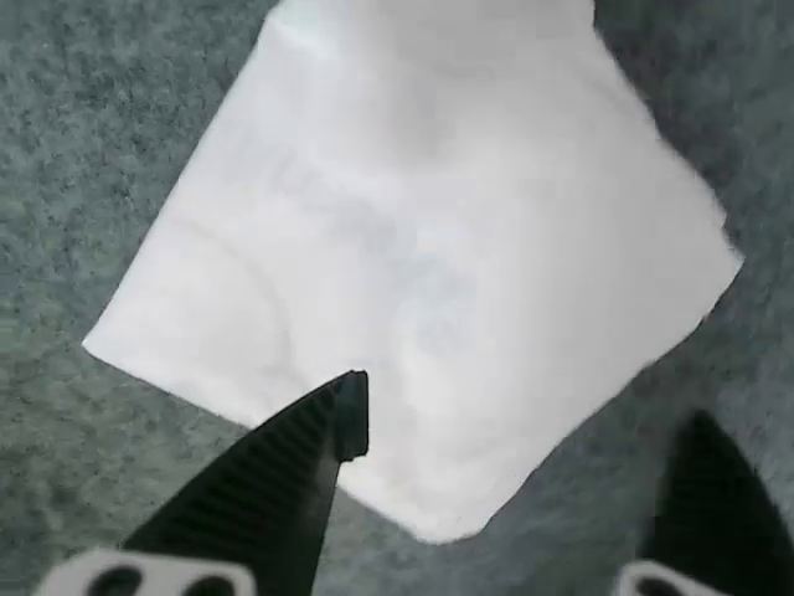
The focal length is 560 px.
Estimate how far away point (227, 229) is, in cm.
19.4
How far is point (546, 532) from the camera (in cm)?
24.2
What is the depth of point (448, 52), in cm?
16.9
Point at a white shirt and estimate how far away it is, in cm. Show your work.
Location: (422, 275)
Opposite edges: (220, 109), (659, 358)
Size in the image = sqrt((659 - 220)**2 + (358 - 109)**2) = 505 px
True size ~ 17.4 cm
Depth = focal length * true size / size in the image = 560 * 17.4 / 505 = 19.3 cm
